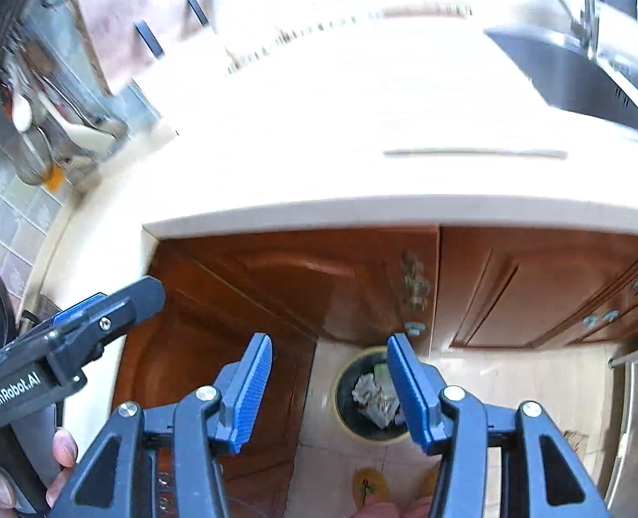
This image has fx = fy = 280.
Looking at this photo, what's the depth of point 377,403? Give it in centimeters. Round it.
The depth is 69 cm.
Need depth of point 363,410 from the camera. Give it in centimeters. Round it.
Depth: 70 cm.
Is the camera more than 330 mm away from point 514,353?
Yep
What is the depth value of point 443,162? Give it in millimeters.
It's 184 mm away.
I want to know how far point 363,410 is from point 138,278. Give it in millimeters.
Straight line: 664 mm.
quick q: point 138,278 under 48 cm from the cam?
Yep
